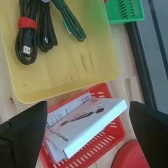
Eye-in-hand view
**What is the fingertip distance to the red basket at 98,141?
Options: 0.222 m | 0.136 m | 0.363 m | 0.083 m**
0.222 m

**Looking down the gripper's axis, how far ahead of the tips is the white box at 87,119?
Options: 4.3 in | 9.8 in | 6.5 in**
4.3 in

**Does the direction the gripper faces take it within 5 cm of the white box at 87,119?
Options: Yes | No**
No

